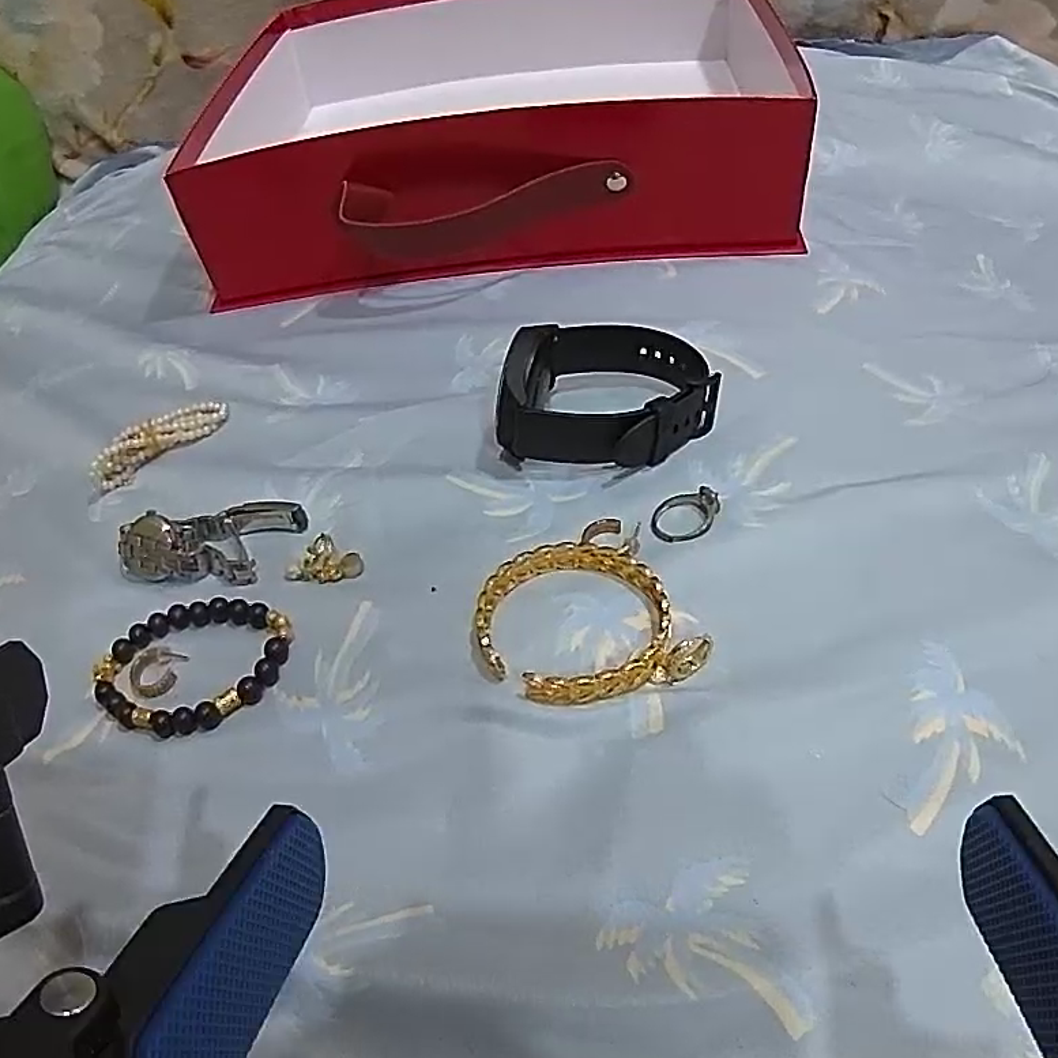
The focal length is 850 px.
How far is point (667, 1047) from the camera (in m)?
0.17
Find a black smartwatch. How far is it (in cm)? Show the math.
Position in the image: (643, 436)
Edge pixels: (500, 389), (716, 402)
Size in pixels = √((716 - 500)² + (402 - 389)²) = 216 px
True size ≈ 7.9 cm
Depth = focal length · true size / size in pixels = 850 · 7.9 / 216 = 31.1 cm
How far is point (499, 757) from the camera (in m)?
0.23
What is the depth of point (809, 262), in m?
0.41
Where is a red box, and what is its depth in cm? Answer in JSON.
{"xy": [545, 110], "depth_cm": 33.8}
